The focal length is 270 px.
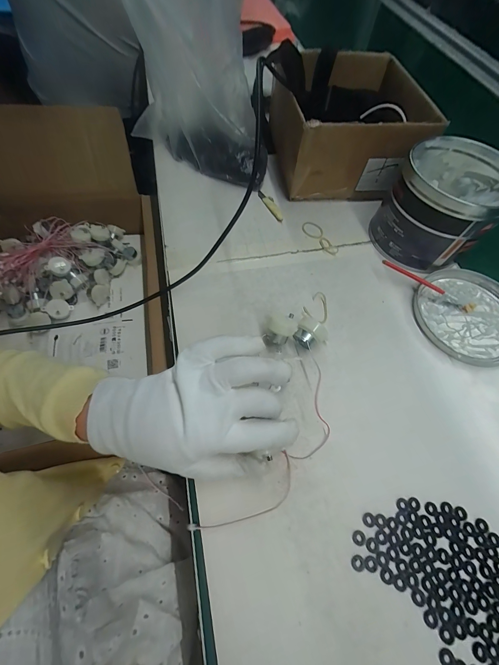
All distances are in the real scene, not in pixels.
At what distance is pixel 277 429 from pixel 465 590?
192mm

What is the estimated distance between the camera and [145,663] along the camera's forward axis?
246mm

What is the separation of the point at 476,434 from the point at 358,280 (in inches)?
8.05

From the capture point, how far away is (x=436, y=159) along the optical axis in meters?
0.356

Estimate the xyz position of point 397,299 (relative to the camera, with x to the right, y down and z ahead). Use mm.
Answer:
(186, -41, 341)

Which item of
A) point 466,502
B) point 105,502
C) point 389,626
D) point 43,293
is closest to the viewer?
point 389,626

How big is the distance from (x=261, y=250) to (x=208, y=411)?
23.9cm

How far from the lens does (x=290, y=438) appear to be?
0.751 feet

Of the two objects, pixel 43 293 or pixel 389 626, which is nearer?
pixel 389 626

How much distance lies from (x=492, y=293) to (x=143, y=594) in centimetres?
53.8

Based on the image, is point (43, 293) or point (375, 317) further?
point (43, 293)

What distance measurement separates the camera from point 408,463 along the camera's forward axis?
25.5cm

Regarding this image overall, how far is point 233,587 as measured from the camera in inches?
8.10

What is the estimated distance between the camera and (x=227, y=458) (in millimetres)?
218

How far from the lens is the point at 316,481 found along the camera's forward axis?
0.243 metres

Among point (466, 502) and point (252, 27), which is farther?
point (252, 27)

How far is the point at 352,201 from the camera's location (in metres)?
0.423

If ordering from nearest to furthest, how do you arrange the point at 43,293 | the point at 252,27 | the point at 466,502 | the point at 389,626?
the point at 389,626 → the point at 466,502 → the point at 43,293 → the point at 252,27

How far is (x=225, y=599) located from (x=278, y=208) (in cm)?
43.0

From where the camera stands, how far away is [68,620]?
213 mm

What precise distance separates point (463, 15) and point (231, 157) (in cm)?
154.0

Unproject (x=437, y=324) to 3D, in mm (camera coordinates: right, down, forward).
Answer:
(227, -9, 329)

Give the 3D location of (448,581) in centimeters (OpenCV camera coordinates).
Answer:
(15.7, 19.7, 21.5)
